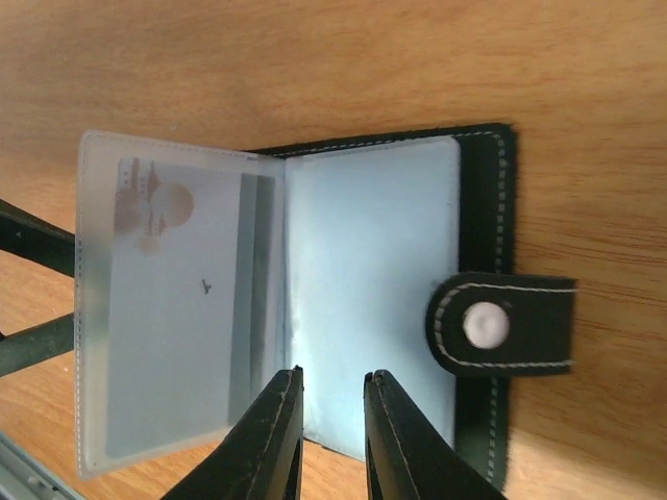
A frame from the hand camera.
1. Please estimate the fingertips' distance from the open holder at (477, 193).
Looks like 64 mm.
2. What's the horizontal offset of the card at (172, 313) from the tool tip in this view?
Should be 44 mm left.
3. If the gripper moves 10 mm in the direction it points, is it still short of the card at (172, 313), or not? (Y/N)
Y
